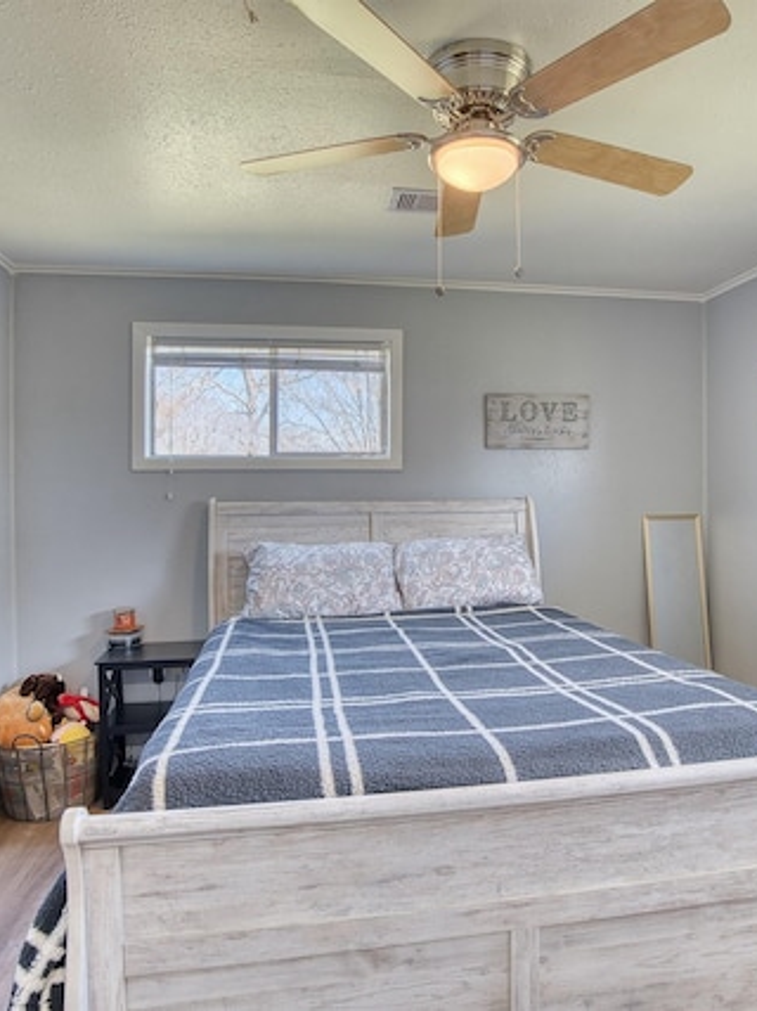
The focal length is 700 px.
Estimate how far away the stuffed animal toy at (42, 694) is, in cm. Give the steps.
Edges: (53, 673), (53, 723)
True size ~ 22.1 cm
Apparent size = 723 - 673 = 50 px
Depth = focal length * true size / apparent size = 700 * 22.1 / 50 = 309.4 cm
